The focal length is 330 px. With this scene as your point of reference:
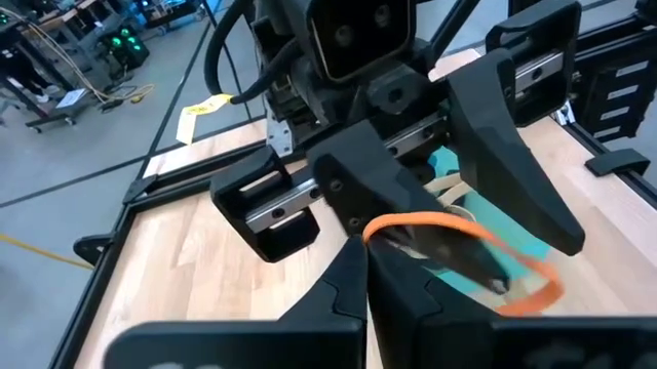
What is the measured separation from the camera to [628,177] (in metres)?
0.378

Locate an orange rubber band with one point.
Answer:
(464, 259)

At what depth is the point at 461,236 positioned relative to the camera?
10.8 cm

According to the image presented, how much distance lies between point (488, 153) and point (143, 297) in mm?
512

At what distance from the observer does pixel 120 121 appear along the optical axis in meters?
3.267

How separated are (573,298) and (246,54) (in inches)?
140.84

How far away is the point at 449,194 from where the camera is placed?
1.282 feet

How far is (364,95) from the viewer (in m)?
0.154

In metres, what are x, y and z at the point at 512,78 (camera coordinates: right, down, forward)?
(0.079, -0.048, 0.143)

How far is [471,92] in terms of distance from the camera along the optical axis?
0.133 metres

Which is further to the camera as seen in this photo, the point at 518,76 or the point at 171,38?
the point at 171,38

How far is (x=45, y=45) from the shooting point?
3.618m

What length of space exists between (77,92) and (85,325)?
441.0 centimetres

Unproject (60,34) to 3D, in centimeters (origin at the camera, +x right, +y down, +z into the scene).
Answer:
(-304.5, -172.9, 369.4)

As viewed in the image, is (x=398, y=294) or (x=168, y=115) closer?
(x=398, y=294)

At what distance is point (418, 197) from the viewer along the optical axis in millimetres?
119

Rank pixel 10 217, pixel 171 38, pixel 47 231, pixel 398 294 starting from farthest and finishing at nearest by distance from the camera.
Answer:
pixel 171 38 → pixel 10 217 → pixel 47 231 → pixel 398 294

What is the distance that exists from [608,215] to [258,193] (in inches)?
15.33
